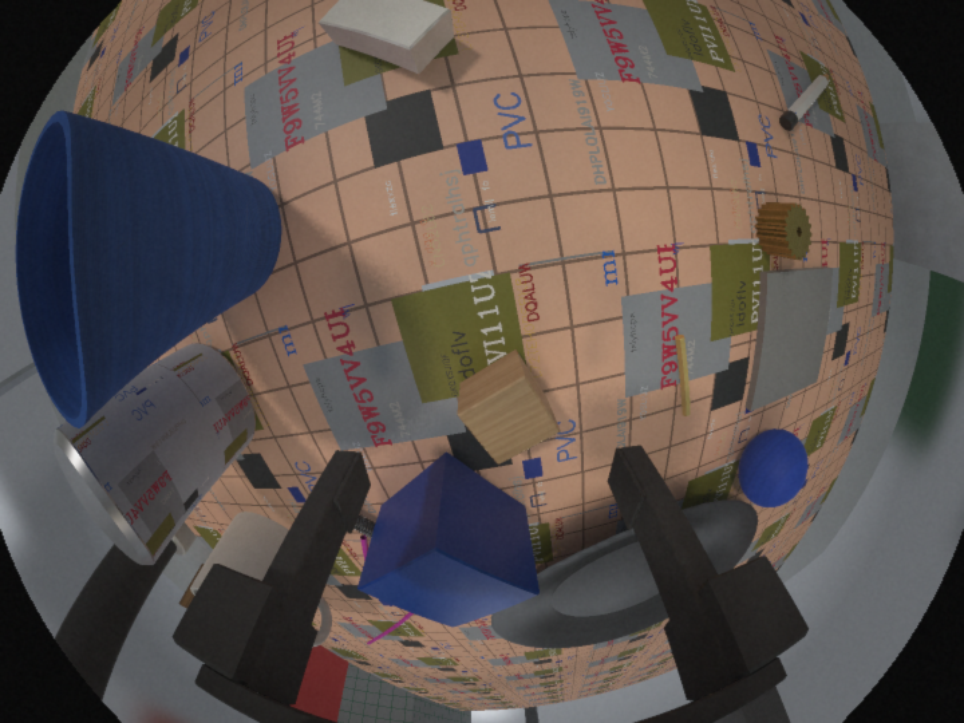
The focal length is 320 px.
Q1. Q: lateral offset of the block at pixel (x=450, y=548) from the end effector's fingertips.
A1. left by 15 millimeters

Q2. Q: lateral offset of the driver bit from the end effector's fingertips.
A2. right by 103 millimeters

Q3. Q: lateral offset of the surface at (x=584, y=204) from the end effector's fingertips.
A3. right by 41 millimeters

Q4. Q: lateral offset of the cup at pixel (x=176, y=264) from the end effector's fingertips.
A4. left by 86 millimeters

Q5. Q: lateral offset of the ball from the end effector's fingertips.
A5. right by 181 millimeters

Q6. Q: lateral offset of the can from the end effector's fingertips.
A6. left by 134 millimeters

